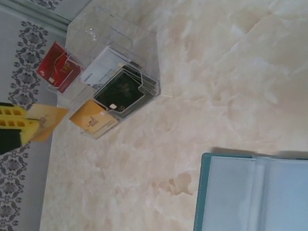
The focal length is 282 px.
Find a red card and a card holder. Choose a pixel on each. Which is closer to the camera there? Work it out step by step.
Red card: at (58, 68), depth ≈ 44.9 cm
Card holder: at (279, 217), depth ≈ 23.0 cm
Depths: 23.0 < 44.9
Closer: card holder
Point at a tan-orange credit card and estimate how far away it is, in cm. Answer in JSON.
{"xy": [48, 119], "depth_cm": 40.7}
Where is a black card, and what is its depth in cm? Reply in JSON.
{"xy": [122, 93], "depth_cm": 40.6}
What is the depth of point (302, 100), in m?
0.24
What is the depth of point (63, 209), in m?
0.60
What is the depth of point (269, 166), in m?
0.25
